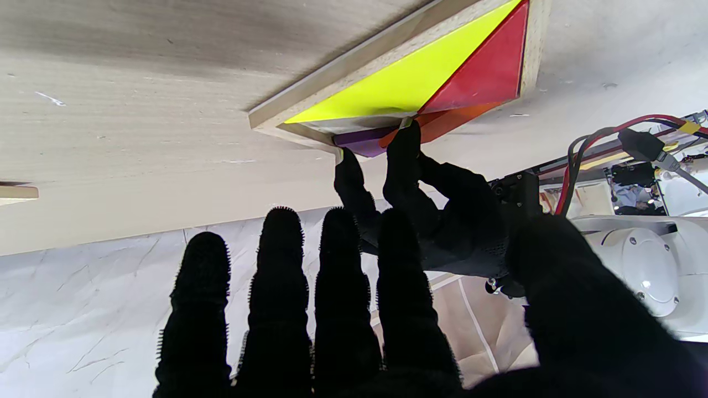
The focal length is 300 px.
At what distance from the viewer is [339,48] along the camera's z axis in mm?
150

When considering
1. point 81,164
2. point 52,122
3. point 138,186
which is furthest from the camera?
point 138,186

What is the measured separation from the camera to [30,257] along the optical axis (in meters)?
0.417

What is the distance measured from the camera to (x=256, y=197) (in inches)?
15.96

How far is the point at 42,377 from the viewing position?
0.393 metres

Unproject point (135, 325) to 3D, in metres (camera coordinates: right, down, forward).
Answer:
(-0.326, 0.191, 0.467)

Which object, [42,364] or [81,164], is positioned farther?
[42,364]

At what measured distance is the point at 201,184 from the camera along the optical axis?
0.299 m

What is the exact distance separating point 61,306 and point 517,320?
1.245 m

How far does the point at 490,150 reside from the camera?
1.593ft

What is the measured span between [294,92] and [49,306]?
49.9 centimetres

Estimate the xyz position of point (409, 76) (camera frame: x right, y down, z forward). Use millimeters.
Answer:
(36, -71, 168)

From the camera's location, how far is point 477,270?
9.43 inches

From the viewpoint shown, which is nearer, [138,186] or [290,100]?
[290,100]

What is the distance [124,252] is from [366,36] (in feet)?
1.712

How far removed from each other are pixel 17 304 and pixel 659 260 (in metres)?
0.725

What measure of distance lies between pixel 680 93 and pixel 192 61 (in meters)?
0.626

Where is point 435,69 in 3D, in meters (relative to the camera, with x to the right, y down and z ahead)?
(0.051, -0.075, 0.168)

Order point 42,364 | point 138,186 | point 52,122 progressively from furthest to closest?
point 42,364
point 138,186
point 52,122

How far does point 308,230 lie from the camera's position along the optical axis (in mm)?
695

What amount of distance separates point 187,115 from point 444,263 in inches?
7.74

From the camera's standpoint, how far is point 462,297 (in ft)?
3.113

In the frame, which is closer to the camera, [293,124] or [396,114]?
[293,124]
